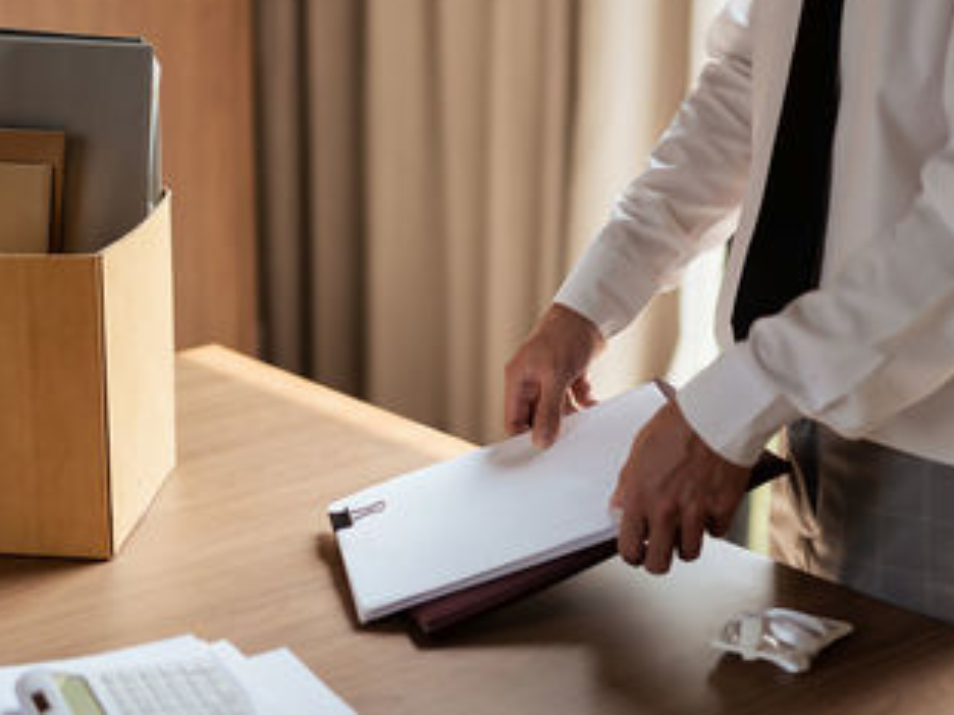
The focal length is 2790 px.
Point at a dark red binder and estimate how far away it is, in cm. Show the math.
Location: (542, 572)
Edge pixels: (417, 627), (787, 465)
Size in the image = √((787 - 417)² + (627 - 465)²) = 404 px
Real size ≈ 33.8 cm
Depth = focal length × real size / size in the image = 2790 × 33.8 / 404 = 233.4 cm
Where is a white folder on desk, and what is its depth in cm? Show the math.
Location: (487, 511)
Edge pixels: (347, 575), (665, 401)
Size in the image = √((665 - 347)² + (575 - 401)²) = 362 px
Real size ≈ 31.7 cm
Depth = focal length × real size / size in the image = 2790 × 31.7 / 362 = 244.3 cm
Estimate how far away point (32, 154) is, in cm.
250.2
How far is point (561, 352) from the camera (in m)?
2.651
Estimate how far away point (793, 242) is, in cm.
250.4
